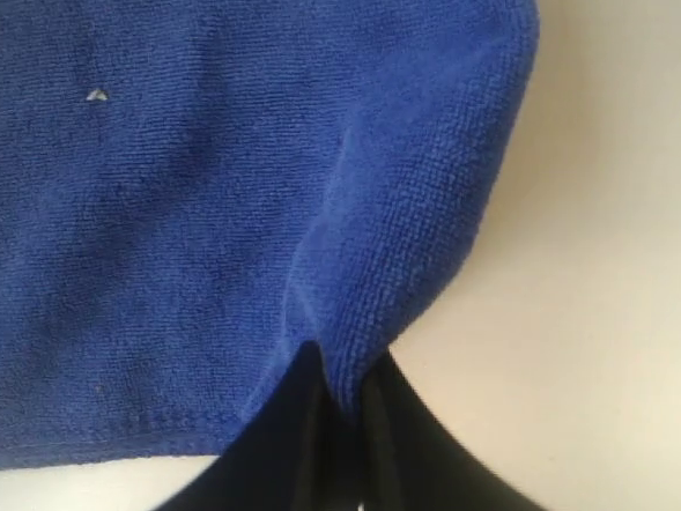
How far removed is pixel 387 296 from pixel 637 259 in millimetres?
93

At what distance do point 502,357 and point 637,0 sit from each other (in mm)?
103

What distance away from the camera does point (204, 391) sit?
170mm

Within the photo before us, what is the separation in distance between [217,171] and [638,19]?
0.405 ft

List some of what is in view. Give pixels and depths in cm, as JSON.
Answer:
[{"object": "blue towel", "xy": [199, 210], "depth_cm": 17.2}]

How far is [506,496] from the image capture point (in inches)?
2.67

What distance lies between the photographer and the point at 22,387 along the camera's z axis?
175 mm

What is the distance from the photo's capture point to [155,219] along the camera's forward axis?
0.172m

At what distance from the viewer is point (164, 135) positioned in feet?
0.547

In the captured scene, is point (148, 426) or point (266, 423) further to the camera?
point (148, 426)

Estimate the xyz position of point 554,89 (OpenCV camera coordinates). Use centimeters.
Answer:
(5.8, -4.5, 15.5)

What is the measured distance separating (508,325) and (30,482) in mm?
162

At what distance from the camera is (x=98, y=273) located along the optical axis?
17.4cm

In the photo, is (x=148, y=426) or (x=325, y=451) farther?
(x=148, y=426)

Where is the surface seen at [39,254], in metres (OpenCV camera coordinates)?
(-0.091, 0.000, 0.172)

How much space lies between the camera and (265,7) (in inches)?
6.47

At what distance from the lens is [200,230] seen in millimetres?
172
